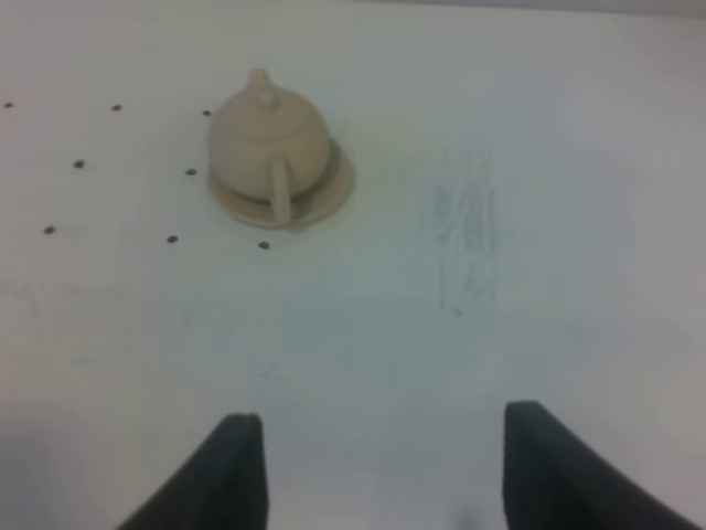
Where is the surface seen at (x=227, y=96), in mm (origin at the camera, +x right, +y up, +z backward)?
(-108, 151, -585)

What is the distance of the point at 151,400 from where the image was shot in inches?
15.40

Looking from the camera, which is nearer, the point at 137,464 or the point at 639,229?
the point at 137,464

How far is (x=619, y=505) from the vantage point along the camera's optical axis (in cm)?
8.3

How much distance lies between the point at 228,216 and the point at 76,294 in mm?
116

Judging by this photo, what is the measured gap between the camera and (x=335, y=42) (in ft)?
2.09

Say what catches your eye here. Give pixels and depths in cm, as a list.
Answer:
- teapot [267,135]: 44.3 cm
- disc [337,184]: 49.4 cm

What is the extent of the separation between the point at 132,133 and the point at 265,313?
0.735 feet

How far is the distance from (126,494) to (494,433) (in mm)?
202

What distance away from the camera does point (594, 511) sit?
8.2cm

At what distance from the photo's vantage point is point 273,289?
1.454 ft

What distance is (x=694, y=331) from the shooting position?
41.4 cm

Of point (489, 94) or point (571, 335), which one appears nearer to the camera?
point (571, 335)

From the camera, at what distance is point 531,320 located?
1.389ft

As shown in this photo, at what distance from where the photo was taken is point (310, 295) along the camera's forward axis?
0.44m

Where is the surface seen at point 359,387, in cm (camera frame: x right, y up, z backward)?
(0.5, -7.0, -39.4)

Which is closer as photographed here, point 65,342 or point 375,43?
point 65,342

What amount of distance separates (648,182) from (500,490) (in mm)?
275
